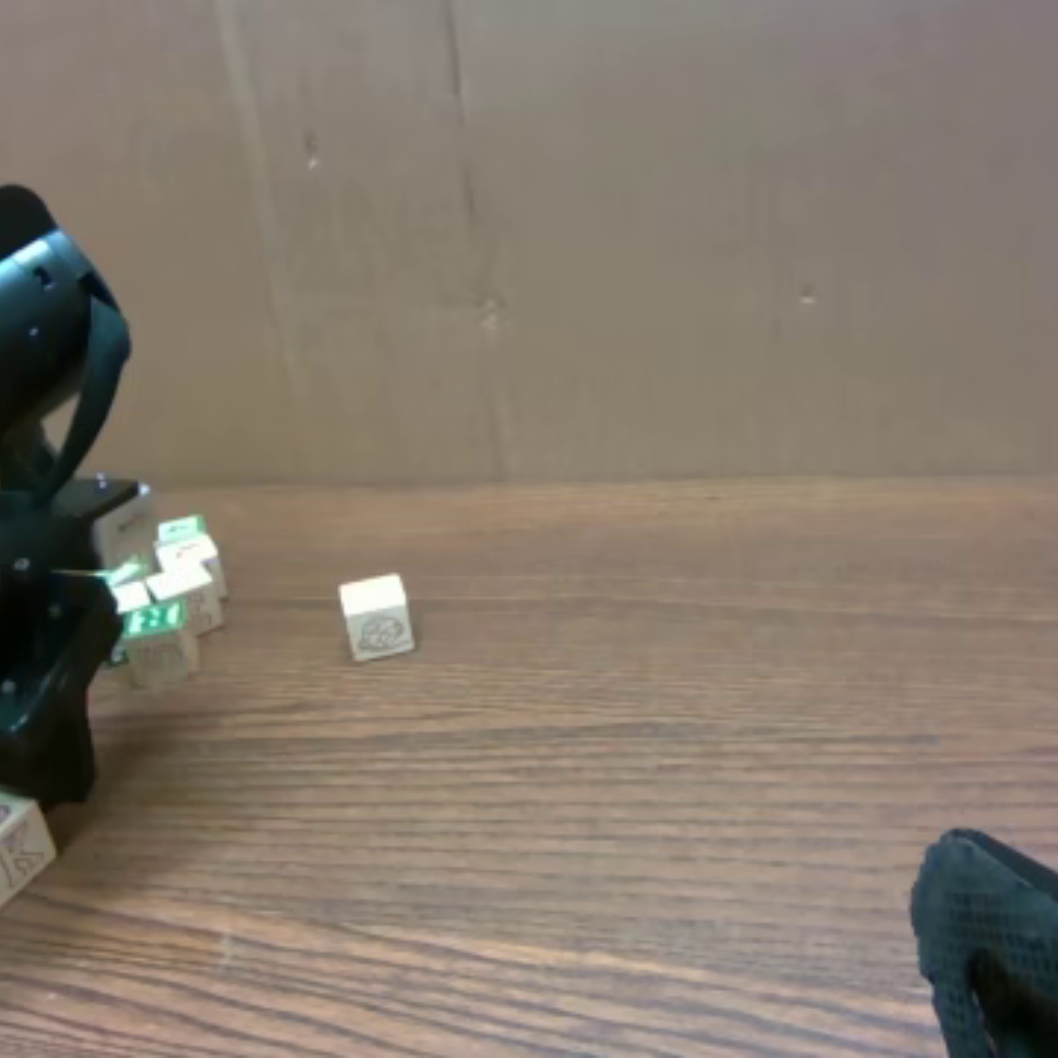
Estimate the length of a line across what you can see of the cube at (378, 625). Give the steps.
Physical span ≈ 3.9 cm
Edges: (368, 579), (386, 656)
Span in pixels = √((386 - 368)² + (656 - 579)²) = 79 px
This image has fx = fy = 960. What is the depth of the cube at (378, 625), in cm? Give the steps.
Distance = focal length × physical span / span in pixels = 960 × 3.9 / 79 = 47.4 cm
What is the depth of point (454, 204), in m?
0.58
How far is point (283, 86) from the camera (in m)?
0.58
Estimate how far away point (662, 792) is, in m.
0.36
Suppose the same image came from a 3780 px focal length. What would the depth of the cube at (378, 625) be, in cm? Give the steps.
Distance = focal length × physical span / span in pixels = 3780 × 3.9 / 79 = 186.6 cm
